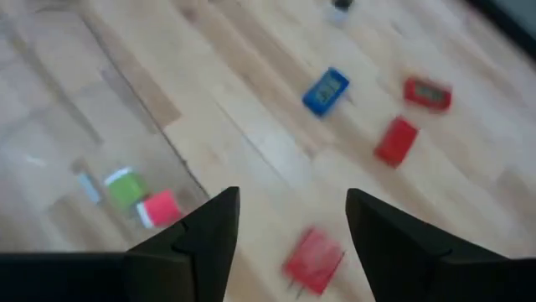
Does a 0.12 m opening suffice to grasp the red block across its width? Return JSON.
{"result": true}
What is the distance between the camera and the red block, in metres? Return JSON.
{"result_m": 0.29}
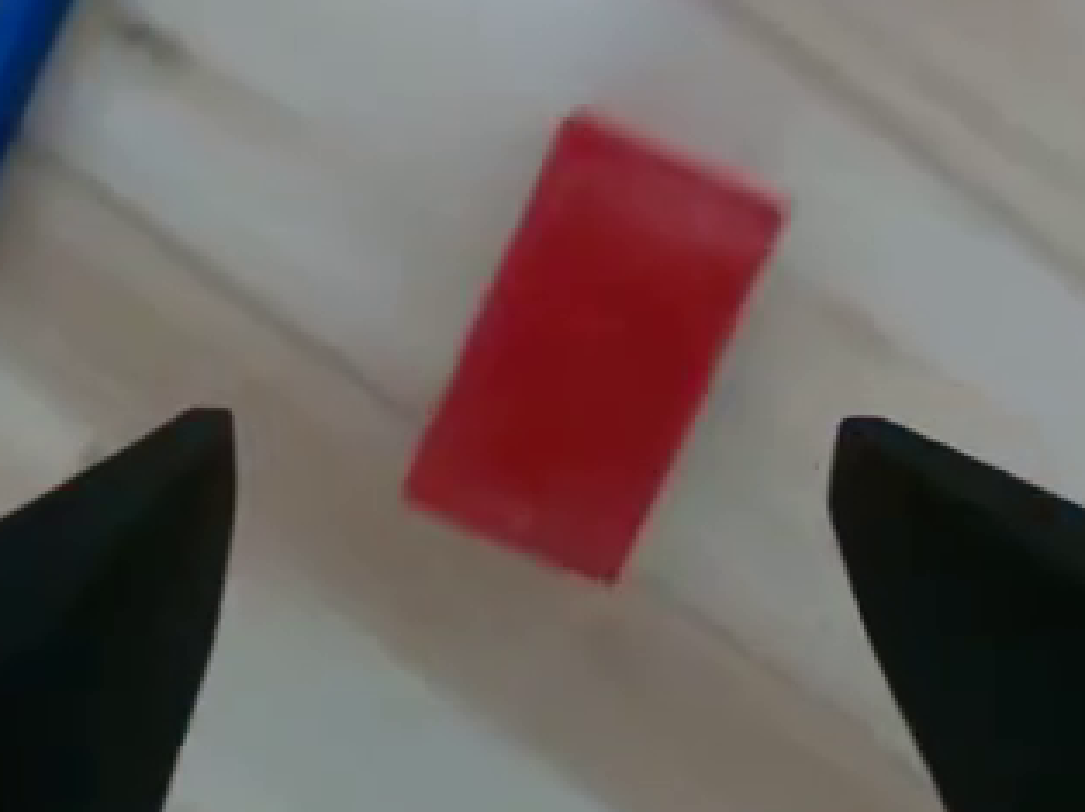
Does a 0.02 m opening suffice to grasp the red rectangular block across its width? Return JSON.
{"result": false}
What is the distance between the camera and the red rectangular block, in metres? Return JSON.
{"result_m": 0.16}
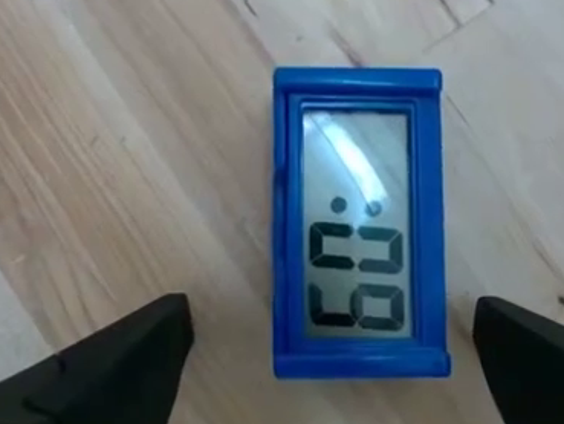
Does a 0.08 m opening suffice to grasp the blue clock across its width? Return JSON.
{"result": true}
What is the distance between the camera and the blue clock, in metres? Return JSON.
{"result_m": 0.09}
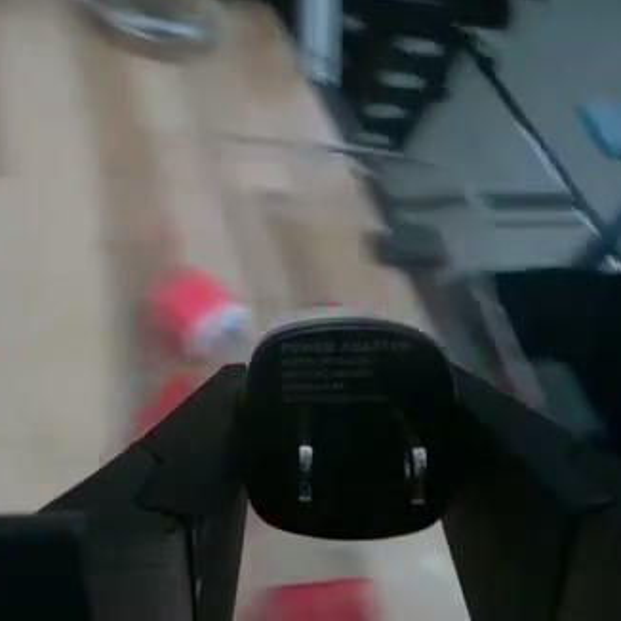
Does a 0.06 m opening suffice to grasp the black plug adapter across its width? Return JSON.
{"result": true}
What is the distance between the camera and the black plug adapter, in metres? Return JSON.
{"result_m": 0.08}
